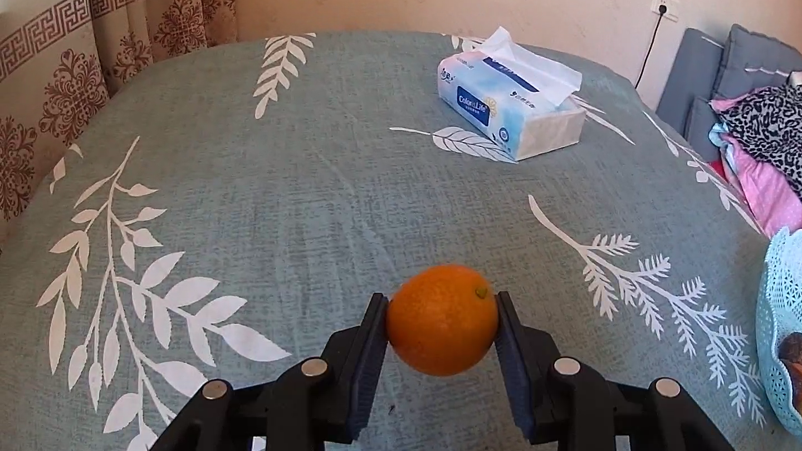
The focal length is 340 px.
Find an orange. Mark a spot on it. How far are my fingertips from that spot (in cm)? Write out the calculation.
Where the fingertips would meet: pixel (439, 304), depth ≈ 13.1 cm
Orange: pixel (443, 320), depth ≈ 9.8 cm
Forward = object depth - fingertip depth = 9.8 - 13.1 = -3.3 cm
Right of the fingertips ≈ 0.1 cm
Down from the fingertips ≈ -0.3 cm
Distance = √(forward² + right² + down²) = √((-3.3)² + 0.1² + (-0.3)²) = 3.3 cm
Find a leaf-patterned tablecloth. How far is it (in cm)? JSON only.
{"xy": [311, 204], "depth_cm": 21.8}
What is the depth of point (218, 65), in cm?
32.3
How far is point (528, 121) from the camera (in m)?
0.26
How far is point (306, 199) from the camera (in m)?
0.22
